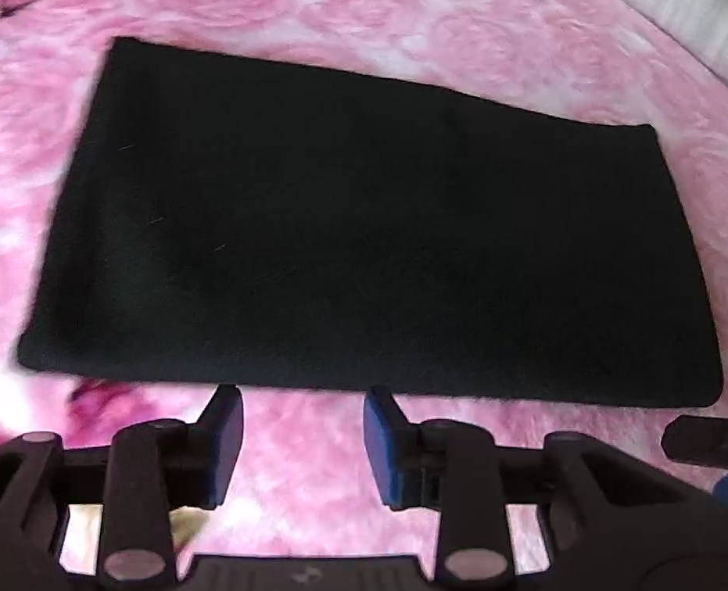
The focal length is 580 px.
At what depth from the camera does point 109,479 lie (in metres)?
0.08

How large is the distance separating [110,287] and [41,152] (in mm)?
120

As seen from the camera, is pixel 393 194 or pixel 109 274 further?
pixel 393 194

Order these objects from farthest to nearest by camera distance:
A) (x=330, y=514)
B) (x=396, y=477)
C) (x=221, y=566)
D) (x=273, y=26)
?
1. (x=273, y=26)
2. (x=330, y=514)
3. (x=396, y=477)
4. (x=221, y=566)

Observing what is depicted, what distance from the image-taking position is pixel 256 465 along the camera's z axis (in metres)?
0.27

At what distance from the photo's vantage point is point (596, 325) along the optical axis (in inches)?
13.38

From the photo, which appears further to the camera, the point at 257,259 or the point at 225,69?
the point at 225,69

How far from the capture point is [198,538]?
0.25 meters

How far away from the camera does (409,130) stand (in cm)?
37.6

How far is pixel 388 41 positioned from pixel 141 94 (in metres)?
0.23

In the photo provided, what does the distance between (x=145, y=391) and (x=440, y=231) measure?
0.616 feet

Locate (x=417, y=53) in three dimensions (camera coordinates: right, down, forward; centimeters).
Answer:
(4.9, -20.3, 46.5)

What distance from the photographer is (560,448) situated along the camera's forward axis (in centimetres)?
9.3

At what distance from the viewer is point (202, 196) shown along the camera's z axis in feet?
1.02

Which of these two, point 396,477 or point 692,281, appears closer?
point 396,477

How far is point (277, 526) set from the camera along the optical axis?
0.26 metres

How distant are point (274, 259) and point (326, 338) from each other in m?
0.05

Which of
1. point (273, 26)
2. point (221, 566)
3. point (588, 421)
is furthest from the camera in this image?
point (273, 26)

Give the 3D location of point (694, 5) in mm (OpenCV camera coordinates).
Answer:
(405, -335, 555)

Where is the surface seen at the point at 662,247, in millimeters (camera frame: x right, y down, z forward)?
(215, -32, 381)

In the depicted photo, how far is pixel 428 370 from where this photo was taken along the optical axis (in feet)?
0.98

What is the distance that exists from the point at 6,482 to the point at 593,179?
41.2 centimetres
